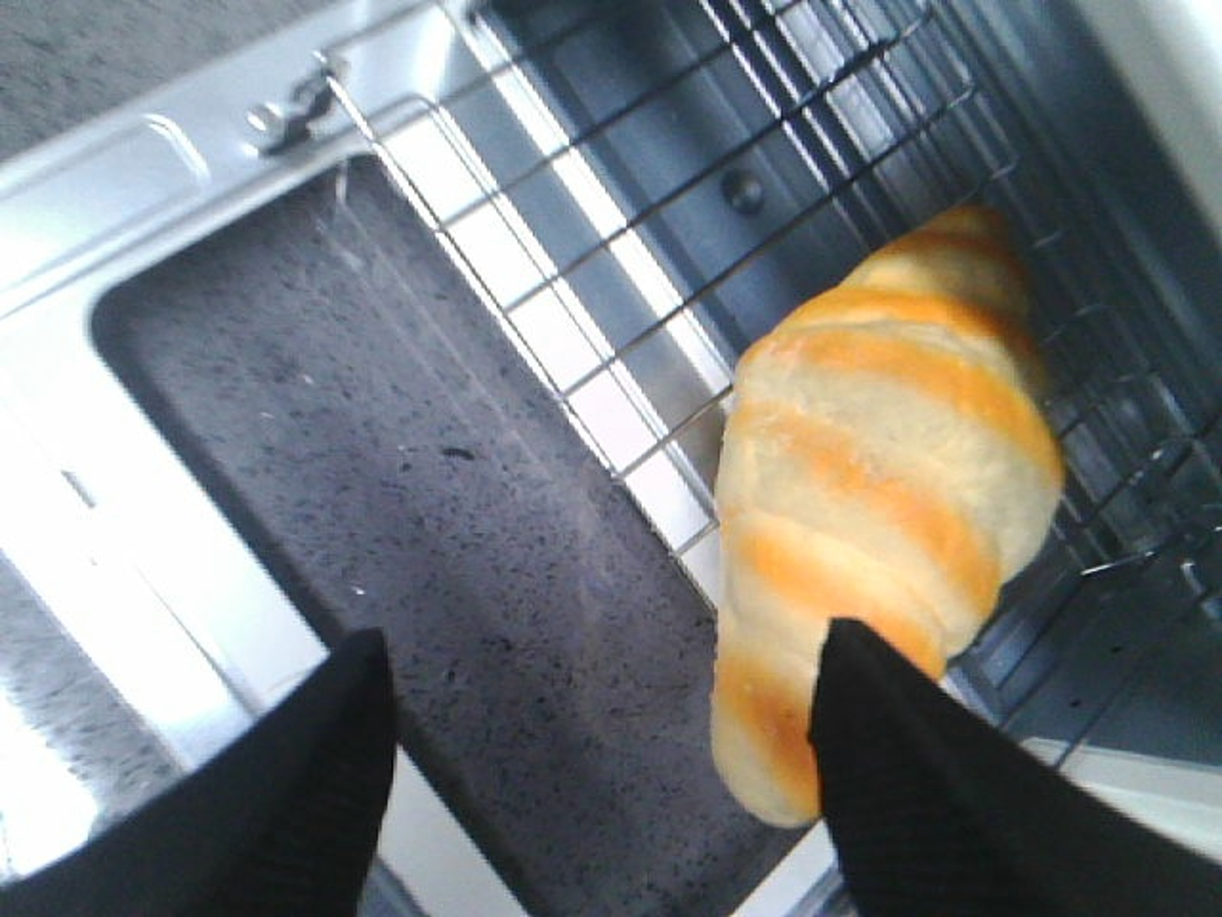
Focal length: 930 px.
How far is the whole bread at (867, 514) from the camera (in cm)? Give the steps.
Physical size ≈ 7.3 cm
Opposite edges: (718, 512), (1050, 518)
Apparent size = √((1050 − 718)² + (518 − 512)²) = 332 px
Depth = focal length × physical size / apparent size = 930 × 7.3 / 332 = 20.4 cm
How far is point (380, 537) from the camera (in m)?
0.265
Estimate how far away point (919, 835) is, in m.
0.085
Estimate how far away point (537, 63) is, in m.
0.266
